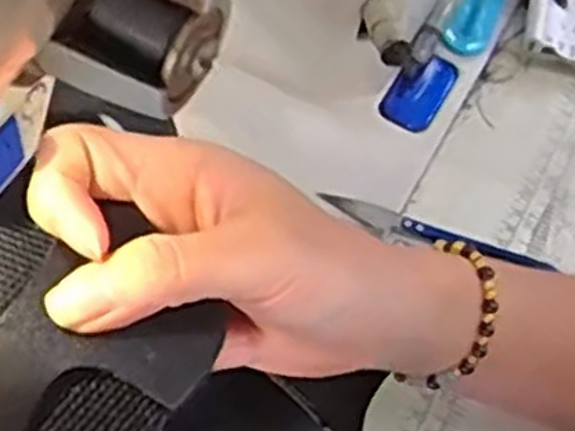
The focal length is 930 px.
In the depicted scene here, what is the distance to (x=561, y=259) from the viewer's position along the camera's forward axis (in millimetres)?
467

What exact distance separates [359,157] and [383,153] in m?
0.01

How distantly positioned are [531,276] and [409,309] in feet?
0.29

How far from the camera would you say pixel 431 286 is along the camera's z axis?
0.29 meters

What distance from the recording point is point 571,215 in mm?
479

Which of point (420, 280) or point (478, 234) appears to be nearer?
point (420, 280)

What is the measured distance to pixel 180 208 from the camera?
0.26 metres

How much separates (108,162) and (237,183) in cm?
3.6

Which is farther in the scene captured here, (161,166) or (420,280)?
(420,280)

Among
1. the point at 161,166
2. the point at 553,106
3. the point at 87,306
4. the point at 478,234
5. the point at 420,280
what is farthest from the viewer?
the point at 553,106

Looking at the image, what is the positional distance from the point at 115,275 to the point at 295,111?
0.27 metres

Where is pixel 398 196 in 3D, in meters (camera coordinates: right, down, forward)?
(0.056, -0.010, 0.479)

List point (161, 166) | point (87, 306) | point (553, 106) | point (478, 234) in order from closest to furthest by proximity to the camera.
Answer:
point (87, 306) < point (161, 166) < point (478, 234) < point (553, 106)

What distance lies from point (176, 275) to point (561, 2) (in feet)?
1.24

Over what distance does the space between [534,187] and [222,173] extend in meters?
0.27

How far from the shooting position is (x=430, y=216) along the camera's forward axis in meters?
0.48

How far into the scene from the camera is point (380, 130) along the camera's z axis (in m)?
0.50

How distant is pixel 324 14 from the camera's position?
0.44 meters

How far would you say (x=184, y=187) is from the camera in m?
0.26

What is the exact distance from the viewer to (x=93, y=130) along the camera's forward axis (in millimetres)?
255

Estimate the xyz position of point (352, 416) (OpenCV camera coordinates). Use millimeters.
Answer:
(26, 80, 377)

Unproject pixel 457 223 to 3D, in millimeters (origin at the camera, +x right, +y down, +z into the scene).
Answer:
(85, 4, 473)

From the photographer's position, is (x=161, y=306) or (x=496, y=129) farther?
(x=496, y=129)
